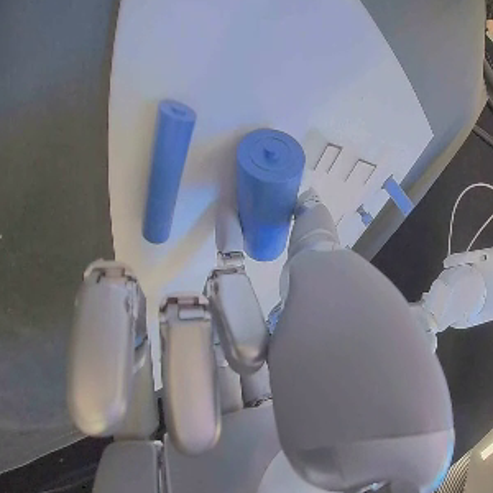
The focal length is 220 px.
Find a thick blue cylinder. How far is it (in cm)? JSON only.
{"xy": [175, 119], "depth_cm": 6.4}
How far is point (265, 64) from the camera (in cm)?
8.0
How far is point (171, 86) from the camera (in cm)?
6.5
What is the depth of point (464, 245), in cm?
55.1
